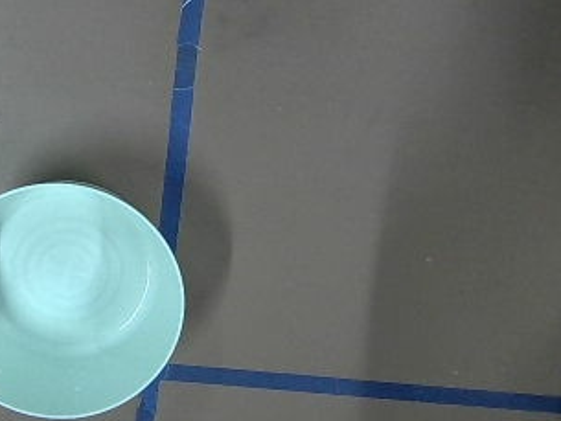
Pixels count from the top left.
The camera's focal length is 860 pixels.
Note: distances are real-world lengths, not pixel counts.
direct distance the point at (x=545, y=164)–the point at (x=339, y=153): 0.106 metres
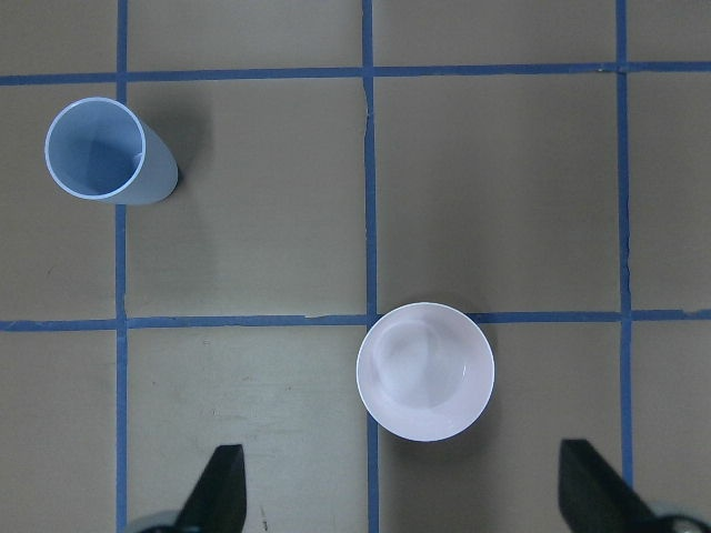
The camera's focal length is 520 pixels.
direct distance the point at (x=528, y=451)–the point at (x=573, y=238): 0.207 metres
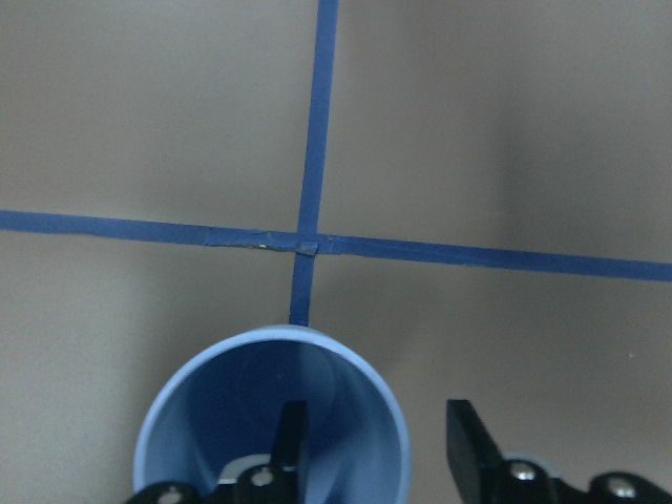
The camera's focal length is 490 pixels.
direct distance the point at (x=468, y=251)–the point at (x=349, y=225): 0.064 metres
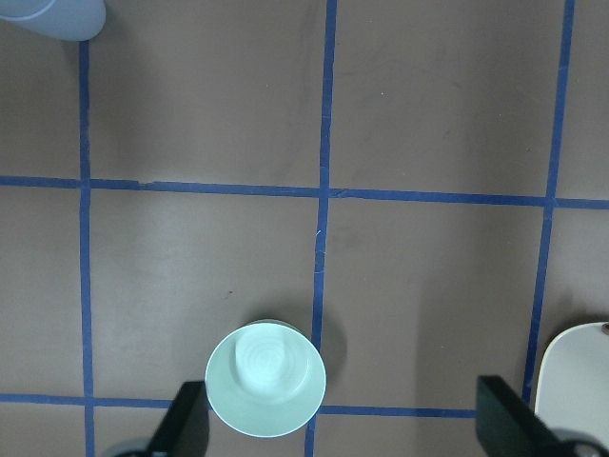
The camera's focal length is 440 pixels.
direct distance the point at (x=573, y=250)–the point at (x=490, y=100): 0.183 metres
